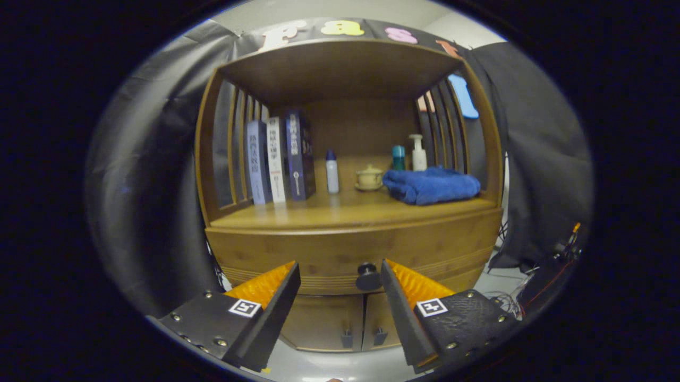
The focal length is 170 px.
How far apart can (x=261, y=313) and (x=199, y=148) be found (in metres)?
0.299

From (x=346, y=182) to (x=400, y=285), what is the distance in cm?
48.8

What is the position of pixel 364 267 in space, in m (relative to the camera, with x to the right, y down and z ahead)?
(0.029, 0.112, 0.225)

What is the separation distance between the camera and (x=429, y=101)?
429 millimetres

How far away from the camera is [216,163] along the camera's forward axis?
1.743 feet

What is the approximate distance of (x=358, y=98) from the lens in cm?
51.3

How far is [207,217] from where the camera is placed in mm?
234

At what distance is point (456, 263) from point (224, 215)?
0.454 m

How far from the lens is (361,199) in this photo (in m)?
0.381

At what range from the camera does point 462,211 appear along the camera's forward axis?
0.240 meters

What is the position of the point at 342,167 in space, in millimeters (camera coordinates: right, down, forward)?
(-3, -113, 562)

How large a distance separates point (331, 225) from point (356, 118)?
465 mm

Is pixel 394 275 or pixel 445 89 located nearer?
pixel 394 275

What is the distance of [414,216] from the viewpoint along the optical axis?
24.0 centimetres

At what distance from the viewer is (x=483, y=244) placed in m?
0.243

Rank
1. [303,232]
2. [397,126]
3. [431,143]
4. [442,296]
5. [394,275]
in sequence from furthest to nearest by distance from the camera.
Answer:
[397,126], [431,143], [303,232], [394,275], [442,296]

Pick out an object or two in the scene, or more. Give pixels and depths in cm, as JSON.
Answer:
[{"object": "countertop", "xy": [319, 214], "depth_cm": 27.9}, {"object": "lidded cup", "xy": [370, 178], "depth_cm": 46.7}, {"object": "teal bottle", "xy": [398, 156], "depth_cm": 47.5}, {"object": "dark round knob", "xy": [367, 276], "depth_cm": 20.8}, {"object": "small white bottle", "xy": [332, 170], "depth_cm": 47.5}, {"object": "pump bottle", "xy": [418, 153], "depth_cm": 48.2}]

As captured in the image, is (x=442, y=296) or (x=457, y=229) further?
(x=457, y=229)
